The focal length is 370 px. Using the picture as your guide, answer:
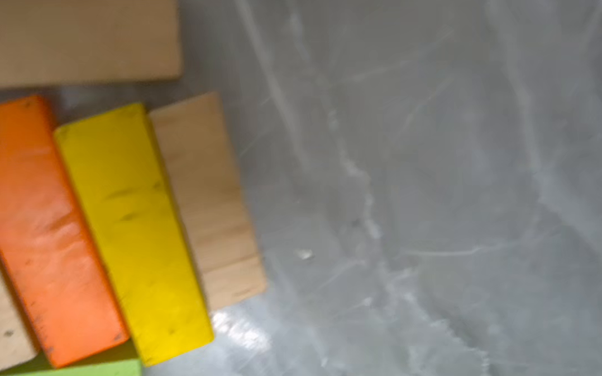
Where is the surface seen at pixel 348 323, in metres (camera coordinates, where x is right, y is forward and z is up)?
(0.021, 0.186, -0.061)

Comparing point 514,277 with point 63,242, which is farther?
point 514,277

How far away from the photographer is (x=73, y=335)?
0.125m

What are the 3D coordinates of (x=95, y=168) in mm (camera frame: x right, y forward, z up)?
(-69, 117, 6)

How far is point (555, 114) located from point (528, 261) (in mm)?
70

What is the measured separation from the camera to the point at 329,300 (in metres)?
0.179

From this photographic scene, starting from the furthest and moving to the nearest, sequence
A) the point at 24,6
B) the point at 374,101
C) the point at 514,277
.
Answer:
the point at 514,277
the point at 374,101
the point at 24,6

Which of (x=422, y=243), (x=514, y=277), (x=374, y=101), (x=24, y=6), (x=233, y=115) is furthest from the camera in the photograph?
(x=514, y=277)

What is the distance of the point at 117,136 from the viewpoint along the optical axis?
0.385 ft

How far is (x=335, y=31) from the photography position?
153 millimetres

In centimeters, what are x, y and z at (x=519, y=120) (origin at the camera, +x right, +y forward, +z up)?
(9.8, 19.4, 2.9)

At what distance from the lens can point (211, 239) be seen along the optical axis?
13.7 centimetres

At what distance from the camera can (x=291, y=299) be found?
0.172m

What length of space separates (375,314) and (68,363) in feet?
0.449

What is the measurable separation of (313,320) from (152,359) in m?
0.075

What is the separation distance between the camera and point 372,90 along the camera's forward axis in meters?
0.164

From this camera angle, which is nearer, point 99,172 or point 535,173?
point 99,172

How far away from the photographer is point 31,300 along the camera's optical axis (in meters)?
0.117

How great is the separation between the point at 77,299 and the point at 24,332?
22mm

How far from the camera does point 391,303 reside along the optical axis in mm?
192

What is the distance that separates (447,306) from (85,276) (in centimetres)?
17.1

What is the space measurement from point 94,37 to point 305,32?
7.7cm

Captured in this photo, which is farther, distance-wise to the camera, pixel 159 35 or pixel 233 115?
pixel 233 115
